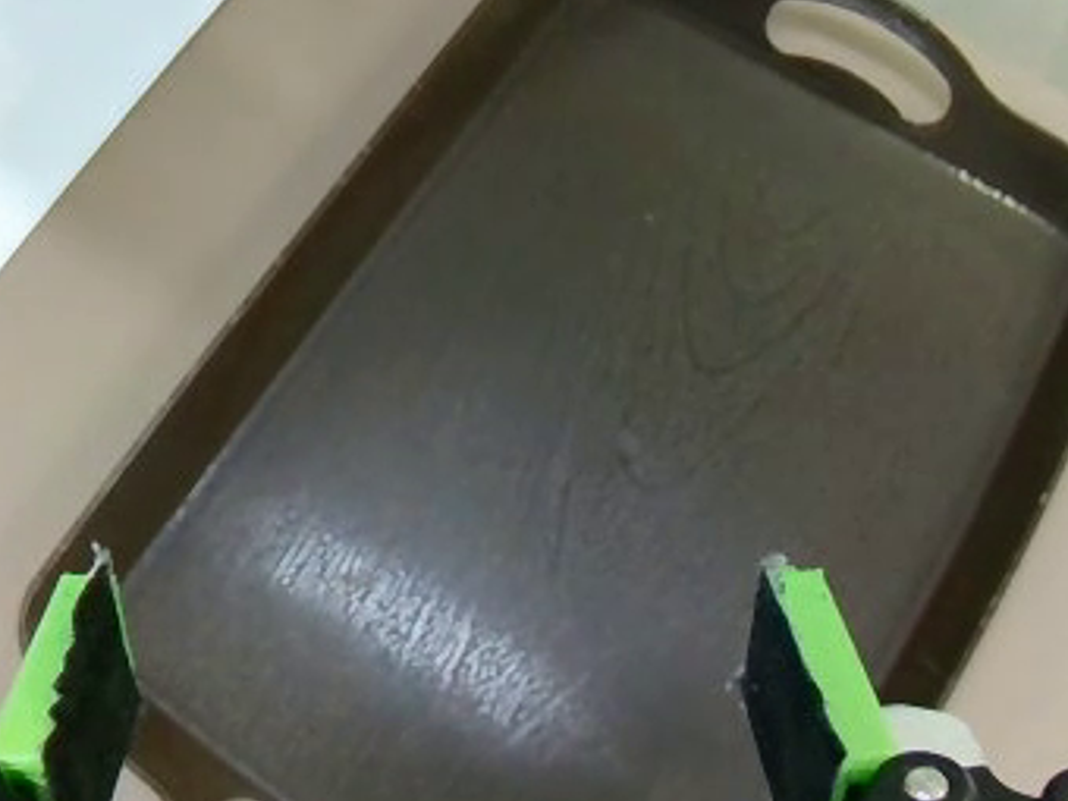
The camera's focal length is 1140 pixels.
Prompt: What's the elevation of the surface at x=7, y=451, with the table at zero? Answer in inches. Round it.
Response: ~0 inches.

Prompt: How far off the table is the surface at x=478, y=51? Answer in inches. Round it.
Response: ~1 inch.

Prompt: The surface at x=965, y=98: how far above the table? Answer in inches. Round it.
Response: ~1 inch.

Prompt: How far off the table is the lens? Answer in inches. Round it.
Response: ~16 inches.

